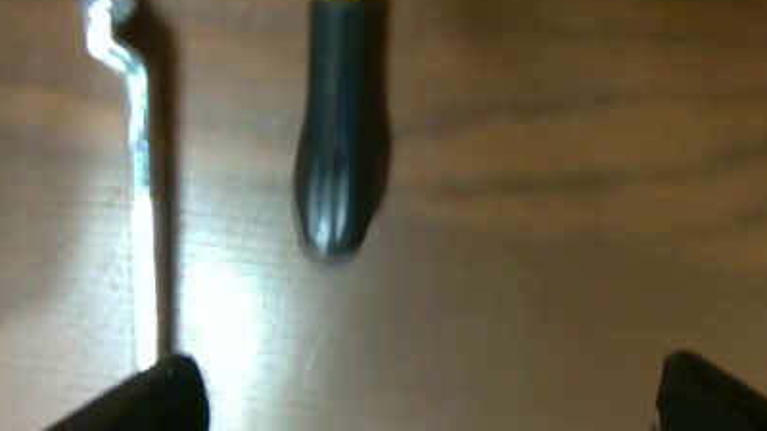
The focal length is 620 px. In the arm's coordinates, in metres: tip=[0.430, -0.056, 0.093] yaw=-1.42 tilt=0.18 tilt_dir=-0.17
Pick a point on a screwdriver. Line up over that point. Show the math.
Screwdriver: at (334, 171)
Spot straight below the gripper: (402, 203)
Gap right in the image: about -0.019 m
Gap up in the image: about 0.015 m
Image right, in the arm's axes = (cos(yaw), sin(yaw)) = (cos(-1.42), sin(-1.42)) = (0.150, -0.989)
Image up, in the arm's axes = (-sin(yaw), cos(yaw)) = (0.989, 0.150)
Move = gap right * image right + gap up * image up = -0.019 * (0.150, -0.989) + 0.015 * (0.989, 0.150) = (0.012, 0.021) m
New position = tip + move = (0.430, -0.056) + (0.012, 0.021) = (0.442, -0.035) m
Distance to move = sqrt(0.012^2 + 0.021^2) = 0.024 m
Lined up to begin with (within 0.02 m)? 0.024 >= 0.02, so no
